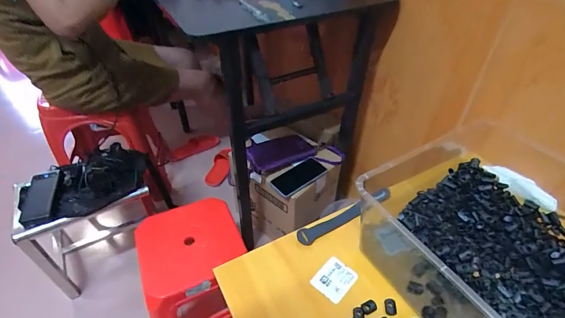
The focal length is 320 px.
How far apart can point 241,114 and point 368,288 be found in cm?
106.9

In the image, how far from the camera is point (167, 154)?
4.699ft

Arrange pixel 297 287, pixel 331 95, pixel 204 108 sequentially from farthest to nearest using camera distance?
1. pixel 204 108
2. pixel 331 95
3. pixel 297 287

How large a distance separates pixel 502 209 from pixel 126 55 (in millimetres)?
1084

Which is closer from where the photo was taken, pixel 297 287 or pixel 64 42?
pixel 297 287

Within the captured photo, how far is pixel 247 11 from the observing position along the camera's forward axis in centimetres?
68.5

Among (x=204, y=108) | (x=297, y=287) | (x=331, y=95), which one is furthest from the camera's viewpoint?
(x=204, y=108)

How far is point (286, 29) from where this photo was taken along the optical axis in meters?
0.664

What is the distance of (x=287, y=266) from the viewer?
486 millimetres

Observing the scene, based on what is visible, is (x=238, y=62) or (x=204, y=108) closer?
(x=238, y=62)

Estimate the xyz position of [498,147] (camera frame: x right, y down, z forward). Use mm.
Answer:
(446, -24, 657)

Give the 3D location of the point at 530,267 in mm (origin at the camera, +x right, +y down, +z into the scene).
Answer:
(366, 161, 470)

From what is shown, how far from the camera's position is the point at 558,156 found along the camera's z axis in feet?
1.905

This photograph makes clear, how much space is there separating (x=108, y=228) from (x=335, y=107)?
92.5 cm

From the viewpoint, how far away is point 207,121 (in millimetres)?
1498

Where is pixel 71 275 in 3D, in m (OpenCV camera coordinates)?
(-0.639, 0.355, 0.965)

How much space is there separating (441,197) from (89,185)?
0.818 meters

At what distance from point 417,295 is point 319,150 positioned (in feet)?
2.050

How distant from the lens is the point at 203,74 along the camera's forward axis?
125.0 centimetres

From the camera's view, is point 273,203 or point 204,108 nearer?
point 273,203

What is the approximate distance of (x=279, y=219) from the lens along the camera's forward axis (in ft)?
3.387

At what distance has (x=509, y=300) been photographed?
442 millimetres

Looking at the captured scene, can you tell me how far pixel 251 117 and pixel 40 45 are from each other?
751 millimetres
